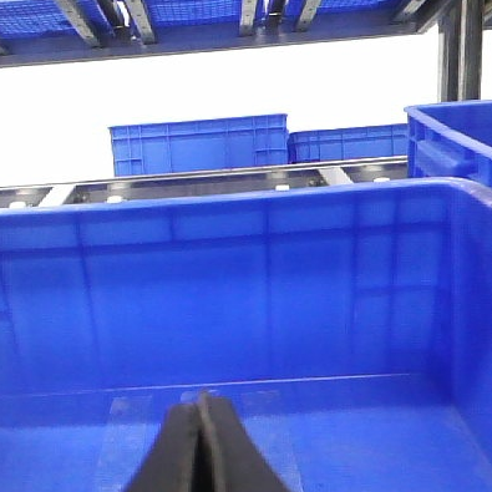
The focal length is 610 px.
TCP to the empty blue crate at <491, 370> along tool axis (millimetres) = 254
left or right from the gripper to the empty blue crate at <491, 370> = right
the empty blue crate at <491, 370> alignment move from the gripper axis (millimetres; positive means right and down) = (190, 123)
